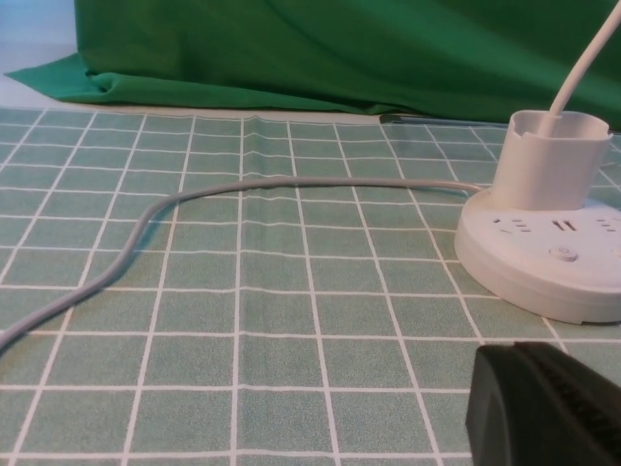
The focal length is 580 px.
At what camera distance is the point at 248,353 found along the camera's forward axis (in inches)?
12.67

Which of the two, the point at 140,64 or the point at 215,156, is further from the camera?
the point at 140,64

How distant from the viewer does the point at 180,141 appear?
0.545 metres

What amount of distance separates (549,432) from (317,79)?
0.586m

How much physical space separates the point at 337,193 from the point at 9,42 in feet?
1.750

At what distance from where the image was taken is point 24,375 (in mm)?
297

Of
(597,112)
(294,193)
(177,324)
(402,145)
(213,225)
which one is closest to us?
(177,324)

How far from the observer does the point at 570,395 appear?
9.7 centimetres

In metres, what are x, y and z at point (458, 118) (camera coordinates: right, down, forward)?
(0.162, -0.125, 0.648)

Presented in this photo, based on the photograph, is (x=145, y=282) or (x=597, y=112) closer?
(x=145, y=282)

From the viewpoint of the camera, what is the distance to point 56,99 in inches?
23.84

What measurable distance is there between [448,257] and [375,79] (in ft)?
0.951

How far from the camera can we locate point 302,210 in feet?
1.501

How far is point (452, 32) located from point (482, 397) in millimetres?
571

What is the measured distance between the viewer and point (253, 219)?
438 mm

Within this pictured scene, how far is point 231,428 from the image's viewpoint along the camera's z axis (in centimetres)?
28.0

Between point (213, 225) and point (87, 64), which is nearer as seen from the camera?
point (213, 225)

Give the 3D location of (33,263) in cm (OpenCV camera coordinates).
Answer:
(-17.9, 2.0, 37.4)

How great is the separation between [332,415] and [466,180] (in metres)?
0.298

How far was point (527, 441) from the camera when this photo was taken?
0.286 feet

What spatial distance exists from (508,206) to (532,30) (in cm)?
28.8

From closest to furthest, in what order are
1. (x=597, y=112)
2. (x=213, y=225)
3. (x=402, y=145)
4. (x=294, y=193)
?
(x=213, y=225), (x=294, y=193), (x=402, y=145), (x=597, y=112)

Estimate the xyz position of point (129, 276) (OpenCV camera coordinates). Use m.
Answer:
(-0.116, 0.028, 0.370)
